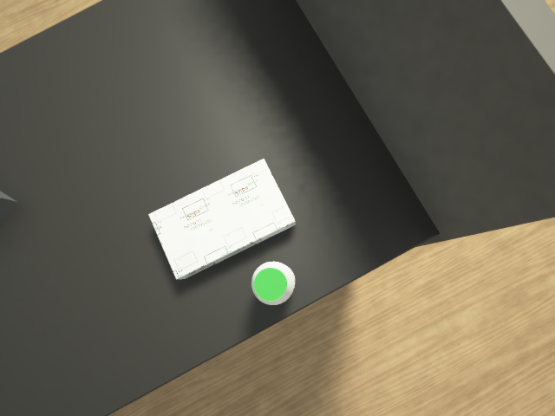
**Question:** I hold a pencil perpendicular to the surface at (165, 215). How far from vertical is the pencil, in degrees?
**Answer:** 0°.

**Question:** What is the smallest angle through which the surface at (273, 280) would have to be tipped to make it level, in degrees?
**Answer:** 0°.

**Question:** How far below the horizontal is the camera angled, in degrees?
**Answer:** 80°.

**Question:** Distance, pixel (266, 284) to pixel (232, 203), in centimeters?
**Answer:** 13.2 centimetres.

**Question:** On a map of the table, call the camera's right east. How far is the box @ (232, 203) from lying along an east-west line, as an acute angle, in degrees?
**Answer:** 26°.

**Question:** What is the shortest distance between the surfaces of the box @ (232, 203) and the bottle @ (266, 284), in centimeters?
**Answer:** 3.0 centimetres.

